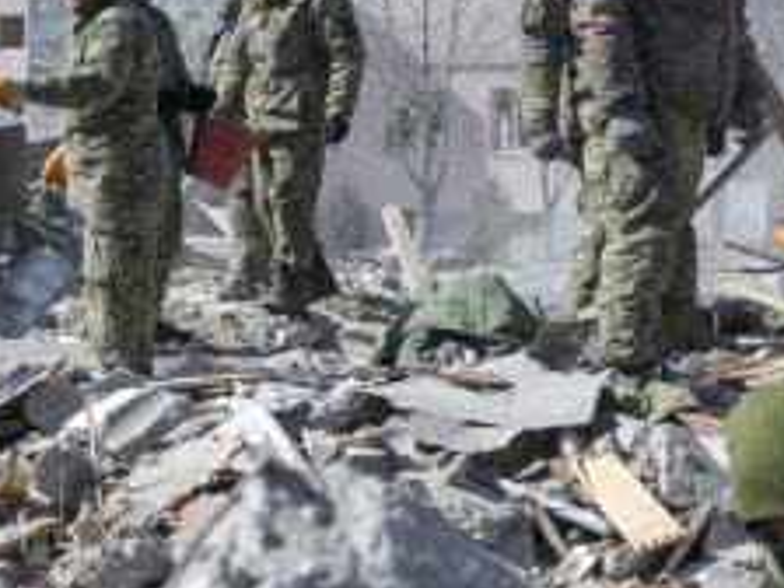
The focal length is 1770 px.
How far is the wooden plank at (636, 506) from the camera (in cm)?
497.7
